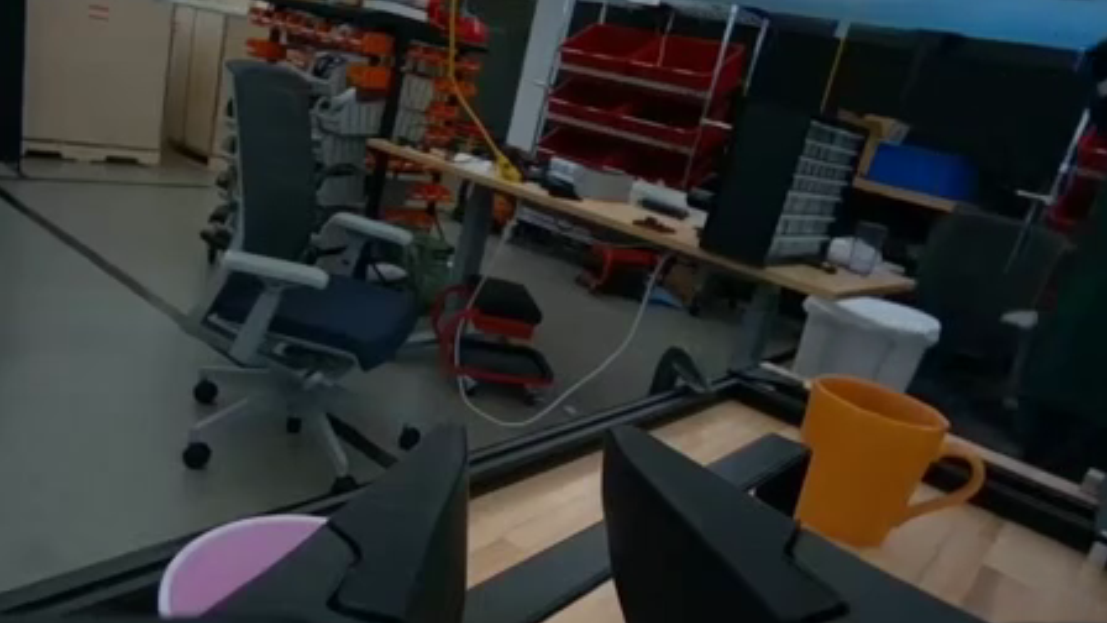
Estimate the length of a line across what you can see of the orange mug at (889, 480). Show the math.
Actual size: about 10.9 cm
Opposite edges: (886, 537), (896, 391)
Size in pixels = sqrt((896 - 886)^2 + (537 - 391)^2) = 146 px
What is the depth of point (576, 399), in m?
2.788
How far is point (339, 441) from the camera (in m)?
2.122
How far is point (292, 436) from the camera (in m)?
2.245
